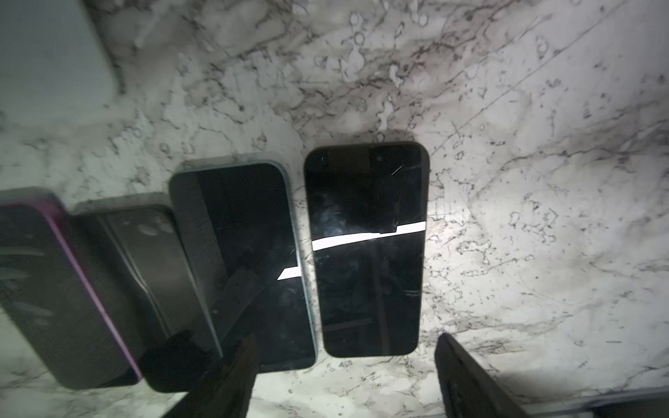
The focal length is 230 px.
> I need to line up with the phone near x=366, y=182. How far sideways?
right: 14mm
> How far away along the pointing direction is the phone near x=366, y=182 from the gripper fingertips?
~68mm
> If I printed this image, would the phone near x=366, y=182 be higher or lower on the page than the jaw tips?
higher
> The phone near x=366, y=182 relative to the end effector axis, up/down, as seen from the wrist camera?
up: 42mm
